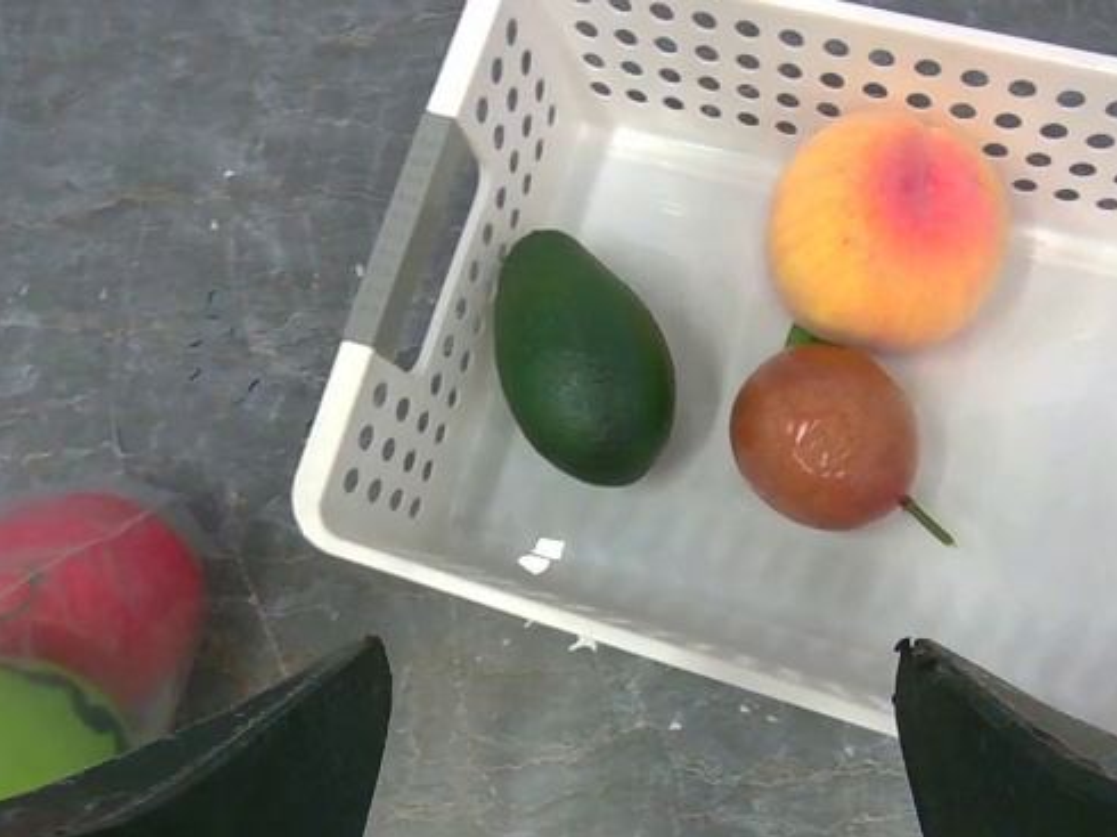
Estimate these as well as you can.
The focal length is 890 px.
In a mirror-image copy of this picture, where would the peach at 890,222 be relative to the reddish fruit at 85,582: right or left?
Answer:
left
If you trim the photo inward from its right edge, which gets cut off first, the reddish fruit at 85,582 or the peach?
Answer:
the peach
